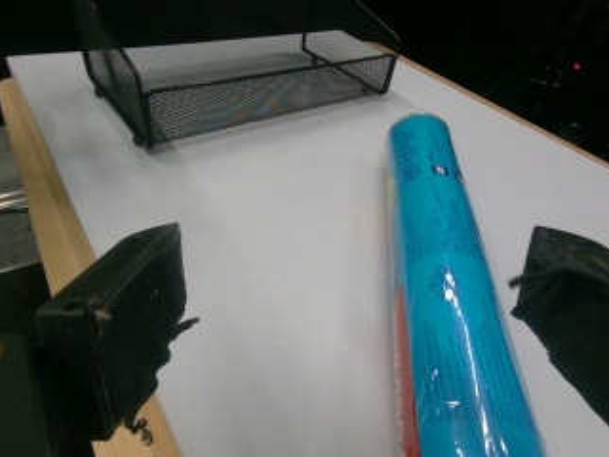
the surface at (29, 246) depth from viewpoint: 112.6 cm
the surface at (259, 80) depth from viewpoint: 39.0 cm
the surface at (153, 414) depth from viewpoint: 20.6 cm
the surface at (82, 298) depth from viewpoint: 6.2 cm
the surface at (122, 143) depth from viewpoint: 38.1 cm
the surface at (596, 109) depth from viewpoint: 157.9 cm
